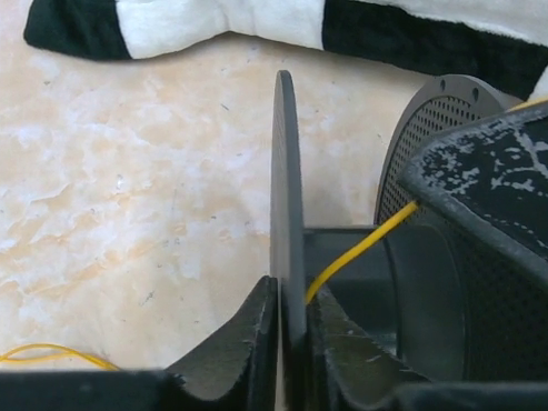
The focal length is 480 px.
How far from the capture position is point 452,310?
19.0cm

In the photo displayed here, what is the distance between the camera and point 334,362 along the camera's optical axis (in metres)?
0.084

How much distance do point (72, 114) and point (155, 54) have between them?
0.236ft

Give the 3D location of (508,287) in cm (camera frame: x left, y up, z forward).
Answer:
(-8.2, -2.9, 16.3)

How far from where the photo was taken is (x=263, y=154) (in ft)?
1.114

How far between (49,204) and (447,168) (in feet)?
0.951

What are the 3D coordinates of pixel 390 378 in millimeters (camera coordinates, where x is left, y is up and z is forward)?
(-19, -28, 76)

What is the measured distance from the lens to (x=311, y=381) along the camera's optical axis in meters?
0.104

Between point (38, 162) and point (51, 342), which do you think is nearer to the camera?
point (51, 342)

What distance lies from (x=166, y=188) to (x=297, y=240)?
0.219 m

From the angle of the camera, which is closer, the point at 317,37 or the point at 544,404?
the point at 544,404

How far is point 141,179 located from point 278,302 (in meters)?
0.222

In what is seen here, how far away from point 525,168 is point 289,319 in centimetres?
6.2

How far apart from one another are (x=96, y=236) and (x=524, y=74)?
11.69 inches

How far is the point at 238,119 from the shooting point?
349mm

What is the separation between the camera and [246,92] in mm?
357

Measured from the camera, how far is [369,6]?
307 mm

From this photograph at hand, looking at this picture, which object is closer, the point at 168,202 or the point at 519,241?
the point at 519,241

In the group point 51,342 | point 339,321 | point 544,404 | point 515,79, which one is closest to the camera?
point 544,404

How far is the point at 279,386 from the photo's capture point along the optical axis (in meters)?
0.125

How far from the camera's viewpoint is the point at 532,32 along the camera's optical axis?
0.953ft

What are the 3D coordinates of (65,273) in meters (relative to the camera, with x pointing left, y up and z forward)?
(0.131, -0.043, 0.303)

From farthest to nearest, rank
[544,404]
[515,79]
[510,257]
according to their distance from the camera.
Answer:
[515,79], [510,257], [544,404]
